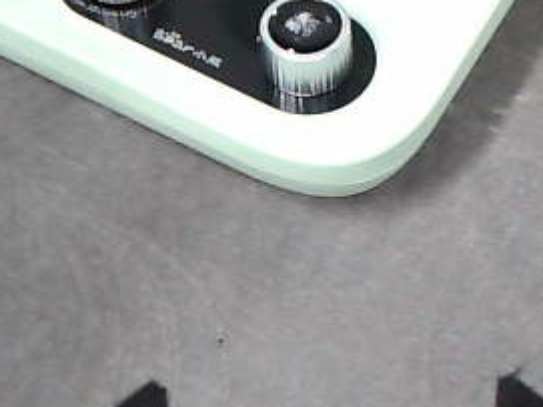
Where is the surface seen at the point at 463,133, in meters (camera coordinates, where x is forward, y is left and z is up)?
(0.382, -0.082, 0.030)

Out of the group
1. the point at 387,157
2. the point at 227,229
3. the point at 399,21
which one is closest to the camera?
the point at 387,157

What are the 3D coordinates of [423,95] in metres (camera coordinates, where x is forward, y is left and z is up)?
(0.325, -0.055, 0.039)

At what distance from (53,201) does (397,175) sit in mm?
142

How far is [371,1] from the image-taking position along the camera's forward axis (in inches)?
13.75

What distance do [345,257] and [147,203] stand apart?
8.5cm

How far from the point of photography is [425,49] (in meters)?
0.336

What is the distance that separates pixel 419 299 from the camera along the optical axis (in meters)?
0.345

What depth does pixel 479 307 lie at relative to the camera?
0.342 meters

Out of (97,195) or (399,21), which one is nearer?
(399,21)

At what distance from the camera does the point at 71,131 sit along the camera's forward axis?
394 mm

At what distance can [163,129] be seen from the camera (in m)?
0.356

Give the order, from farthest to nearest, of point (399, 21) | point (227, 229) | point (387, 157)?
point (227, 229)
point (399, 21)
point (387, 157)

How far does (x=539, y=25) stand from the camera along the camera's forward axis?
16.12 inches

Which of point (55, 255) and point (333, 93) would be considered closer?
point (333, 93)

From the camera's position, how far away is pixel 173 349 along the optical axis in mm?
341

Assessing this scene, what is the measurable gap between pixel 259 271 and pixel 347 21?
0.339ft

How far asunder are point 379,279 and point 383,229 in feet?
0.074

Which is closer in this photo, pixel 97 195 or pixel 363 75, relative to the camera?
pixel 363 75

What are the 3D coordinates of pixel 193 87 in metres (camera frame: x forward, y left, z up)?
(0.332, 0.028, 0.043)

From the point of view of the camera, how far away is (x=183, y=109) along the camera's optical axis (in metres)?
0.331

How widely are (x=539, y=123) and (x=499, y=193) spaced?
0.041 m

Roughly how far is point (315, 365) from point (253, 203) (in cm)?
7.4
